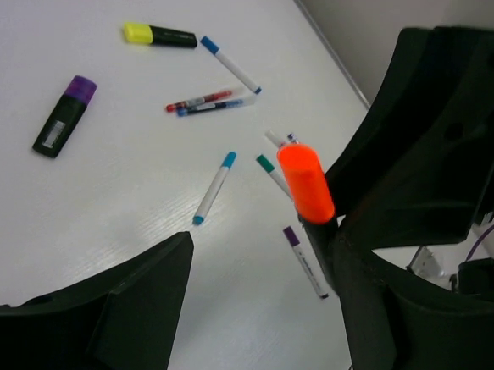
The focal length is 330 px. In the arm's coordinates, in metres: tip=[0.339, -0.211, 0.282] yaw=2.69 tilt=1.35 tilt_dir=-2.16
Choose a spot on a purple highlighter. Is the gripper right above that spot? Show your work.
Purple highlighter: pixel (69, 111)
Going straight down, the gripper lands at: (140, 307)
Gap right in the picture ≈ -0.114 m
Gap up in the picture ≈ 0.201 m
Picture right, in the arm's axes = (cos(yaw), sin(yaw)) = (cos(2.69), sin(2.69)) = (-0.900, 0.436)
Picture up, in the arm's axes = (-sin(yaw), cos(yaw)) = (-0.436, -0.900)
Move = gap right × picture right + gap up × picture up = -0.114 × (-0.900, 0.436) + 0.201 × (-0.436, -0.900) = (0.015, -0.231) m
New position = tip + move = (0.339, -0.211) + (0.015, -0.231) = (0.354, -0.442) m
Length of the move = √(0.015² + (-0.231)²) = 0.231 m
Lined up (within 0.02 m)? 0.231 ≥ 0.02, so no
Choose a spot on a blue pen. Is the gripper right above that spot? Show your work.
Blue pen: pixel (243, 101)
Going straight down, the gripper lands at: (140, 307)
Gap right in the picture ≈ 0.105 m
Gap up in the picture ≈ 0.321 m
Picture right, in the arm's axes = (cos(yaw), sin(yaw)) = (cos(2.69), sin(2.69)) = (-0.900, 0.436)
Picture up, in the arm's axes = (-sin(yaw), cos(yaw)) = (-0.436, -0.900)
Move = gap right × picture right + gap up × picture up = 0.105 × (-0.900, 0.436) + 0.321 × (-0.436, -0.900) = (-0.234, -0.243) m
New position = tip + move = (0.339, -0.211) + (-0.234, -0.243) = (0.105, -0.454) m
Length of the move = √((-0.234)² + (-0.243)²) = 0.337 m
Lined up (within 0.02 m)? 0.337 ≥ 0.02, so no
